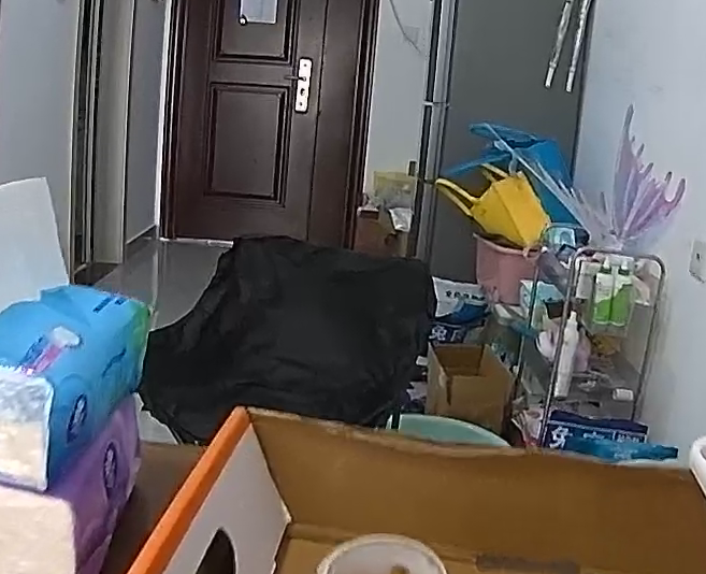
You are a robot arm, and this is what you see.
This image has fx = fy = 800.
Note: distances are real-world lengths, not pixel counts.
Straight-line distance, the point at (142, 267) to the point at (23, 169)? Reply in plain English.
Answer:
The distance of the point at (142, 267) from the point at (23, 169) is about 4.1 ft.
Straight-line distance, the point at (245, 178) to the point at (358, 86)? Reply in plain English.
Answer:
The distance of the point at (245, 178) from the point at (358, 86) is about 2.7 ft.
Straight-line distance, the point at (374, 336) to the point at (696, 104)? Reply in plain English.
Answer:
The distance of the point at (374, 336) from the point at (696, 104) is about 3.2 ft.
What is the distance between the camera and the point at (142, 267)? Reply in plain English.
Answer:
Looking through the camera, the point at (142, 267) is about 12.8 ft away.
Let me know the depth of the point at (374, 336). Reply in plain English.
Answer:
In this image, the depth of the point at (374, 336) is roughly 5.2 ft.
